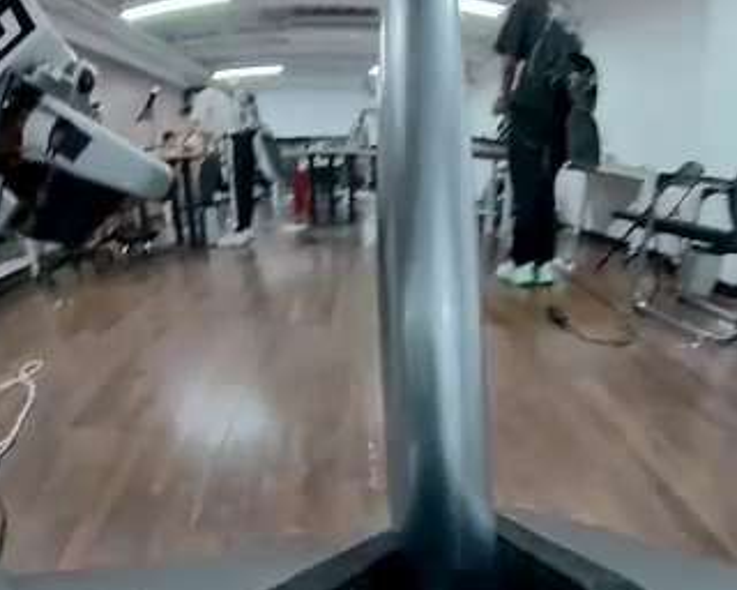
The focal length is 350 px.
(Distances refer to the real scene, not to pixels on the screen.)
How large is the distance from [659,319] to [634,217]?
0.772 metres

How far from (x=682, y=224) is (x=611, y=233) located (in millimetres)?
1780

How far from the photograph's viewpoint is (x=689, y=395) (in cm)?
65.3

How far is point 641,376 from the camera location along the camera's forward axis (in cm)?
76.7

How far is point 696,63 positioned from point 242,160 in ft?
10.608

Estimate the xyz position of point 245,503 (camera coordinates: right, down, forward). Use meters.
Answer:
(-0.239, 0.363, 0.570)

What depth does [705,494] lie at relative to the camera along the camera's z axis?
15.11 inches

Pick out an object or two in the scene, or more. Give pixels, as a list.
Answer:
- metal pole (429, 335)

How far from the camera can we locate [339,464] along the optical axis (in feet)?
2.097

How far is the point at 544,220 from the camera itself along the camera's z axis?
4.693 feet

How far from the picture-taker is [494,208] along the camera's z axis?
2939 mm

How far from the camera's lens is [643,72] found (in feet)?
6.440

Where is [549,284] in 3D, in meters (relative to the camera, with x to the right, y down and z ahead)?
(0.873, -0.070, 1.559)

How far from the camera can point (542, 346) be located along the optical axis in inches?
39.04

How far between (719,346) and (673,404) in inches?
21.73

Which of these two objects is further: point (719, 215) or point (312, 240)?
point (312, 240)

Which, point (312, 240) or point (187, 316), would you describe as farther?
point (312, 240)

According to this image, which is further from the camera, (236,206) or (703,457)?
(236,206)
